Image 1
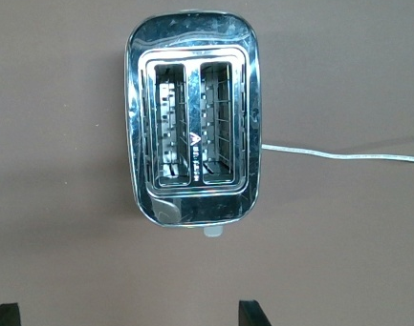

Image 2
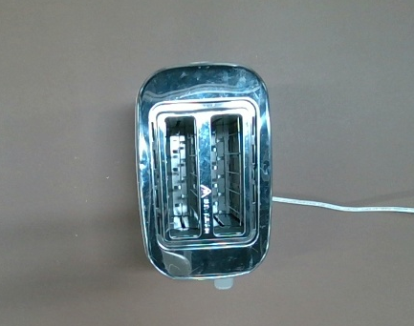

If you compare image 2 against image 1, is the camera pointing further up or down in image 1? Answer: down
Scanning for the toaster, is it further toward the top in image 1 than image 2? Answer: yes
